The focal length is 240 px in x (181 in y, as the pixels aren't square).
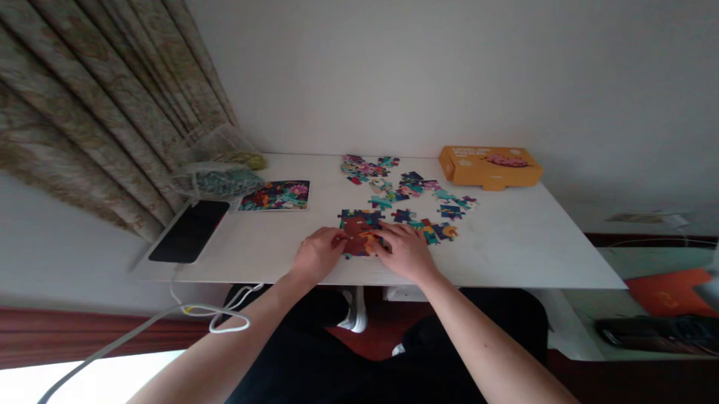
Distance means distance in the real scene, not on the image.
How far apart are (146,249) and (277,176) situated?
32.5cm

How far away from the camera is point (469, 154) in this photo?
63.2cm

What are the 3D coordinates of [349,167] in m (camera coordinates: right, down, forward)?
(-0.026, -0.128, 0.643)

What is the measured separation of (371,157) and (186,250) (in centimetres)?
54.5

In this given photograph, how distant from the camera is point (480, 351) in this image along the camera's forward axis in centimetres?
32.8

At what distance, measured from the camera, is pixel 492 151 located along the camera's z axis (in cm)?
63.7

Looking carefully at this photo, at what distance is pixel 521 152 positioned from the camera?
2.073ft

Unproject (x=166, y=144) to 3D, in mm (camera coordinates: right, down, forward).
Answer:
(-372, -148, 442)

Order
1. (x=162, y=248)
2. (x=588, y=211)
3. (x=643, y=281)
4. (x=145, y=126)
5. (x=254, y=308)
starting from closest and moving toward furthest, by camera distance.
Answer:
(x=254, y=308)
(x=145, y=126)
(x=162, y=248)
(x=643, y=281)
(x=588, y=211)

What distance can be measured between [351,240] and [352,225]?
4.7cm

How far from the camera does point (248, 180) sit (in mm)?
563

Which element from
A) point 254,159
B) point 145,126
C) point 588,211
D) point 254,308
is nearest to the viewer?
point 254,308

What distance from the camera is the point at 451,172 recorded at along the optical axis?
0.601 metres

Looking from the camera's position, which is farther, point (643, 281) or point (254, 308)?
point (643, 281)

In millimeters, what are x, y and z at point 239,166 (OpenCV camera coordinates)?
(-252, -101, 488)

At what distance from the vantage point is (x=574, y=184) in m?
0.942

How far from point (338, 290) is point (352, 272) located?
2.175 feet

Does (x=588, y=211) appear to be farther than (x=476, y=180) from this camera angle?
Yes

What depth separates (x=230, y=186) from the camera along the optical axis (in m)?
0.536

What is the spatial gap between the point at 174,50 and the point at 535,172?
85.5cm

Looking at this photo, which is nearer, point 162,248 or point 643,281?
point 162,248

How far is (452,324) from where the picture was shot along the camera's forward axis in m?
0.359

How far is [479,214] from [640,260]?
24.49 inches
